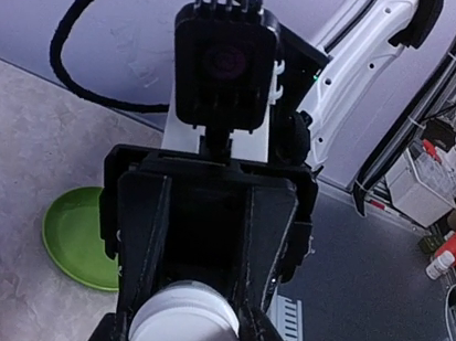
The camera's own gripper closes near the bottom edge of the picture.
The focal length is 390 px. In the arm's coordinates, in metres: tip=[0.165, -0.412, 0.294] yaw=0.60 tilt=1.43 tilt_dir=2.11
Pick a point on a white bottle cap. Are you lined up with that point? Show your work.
White bottle cap: pixel (182, 338)
Going straight down, the gripper lands at: (182, 327)
Offset right in the image ≈ -0.004 m
Offset up in the image ≈ -0.008 m
Image right, in the arm's axes = (cos(yaw), sin(yaw)) = (cos(0.60), sin(0.60)) = (0.825, 0.565)
Image up, in the arm's axes = (-sin(yaw), cos(yaw)) = (-0.565, 0.825)
Move = offset right × image right + offset up × image up = -0.004 × (0.825, 0.565) + (-0.008) × (-0.565, 0.825) = (0.001, -0.009) m
Goal = tip + move = (0.165, -0.412) + (0.001, -0.009) = (0.166, -0.421) m
Length of the move = √(0.001² + (-0.009)²) = 0.009 m
Lined up (within 0.02 m)? 0.009 < 0.02, so yes
